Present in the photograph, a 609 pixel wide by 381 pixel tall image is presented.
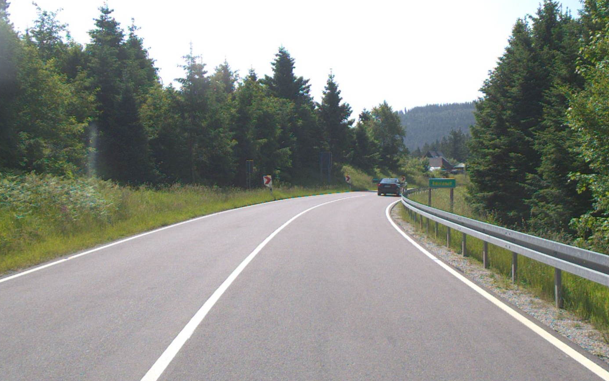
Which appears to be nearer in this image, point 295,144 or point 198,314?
point 198,314

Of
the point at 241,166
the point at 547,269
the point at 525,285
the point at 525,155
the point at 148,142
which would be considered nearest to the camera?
the point at 547,269

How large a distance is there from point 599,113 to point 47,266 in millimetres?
12090

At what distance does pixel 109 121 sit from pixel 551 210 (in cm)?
2326

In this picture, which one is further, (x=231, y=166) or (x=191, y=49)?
(x=231, y=166)

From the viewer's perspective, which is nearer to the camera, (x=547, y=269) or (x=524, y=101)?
(x=547, y=269)

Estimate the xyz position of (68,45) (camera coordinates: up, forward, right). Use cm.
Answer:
(871, 4505, -1491)

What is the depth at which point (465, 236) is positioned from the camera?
48.9ft

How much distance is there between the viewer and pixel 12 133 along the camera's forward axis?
2460 centimetres

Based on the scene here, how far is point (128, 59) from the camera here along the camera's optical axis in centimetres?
4800

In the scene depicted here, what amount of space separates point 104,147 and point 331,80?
4433 cm

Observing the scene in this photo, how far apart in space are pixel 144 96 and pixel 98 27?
23.6 feet

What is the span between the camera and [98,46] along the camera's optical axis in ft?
135

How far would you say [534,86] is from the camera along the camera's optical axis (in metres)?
37.4

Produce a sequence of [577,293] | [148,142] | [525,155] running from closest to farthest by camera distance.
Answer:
[577,293] → [525,155] → [148,142]

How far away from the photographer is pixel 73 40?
5367 cm

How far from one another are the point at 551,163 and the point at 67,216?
1839 cm

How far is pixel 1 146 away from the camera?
2347cm

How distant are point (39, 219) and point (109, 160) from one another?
21.4m

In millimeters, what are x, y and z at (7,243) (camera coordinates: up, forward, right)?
(-1119, 15939, -6575)

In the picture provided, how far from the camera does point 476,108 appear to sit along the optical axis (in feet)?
161

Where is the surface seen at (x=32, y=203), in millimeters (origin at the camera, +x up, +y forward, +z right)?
(-351, 19883, -7542)

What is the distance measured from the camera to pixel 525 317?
791 centimetres
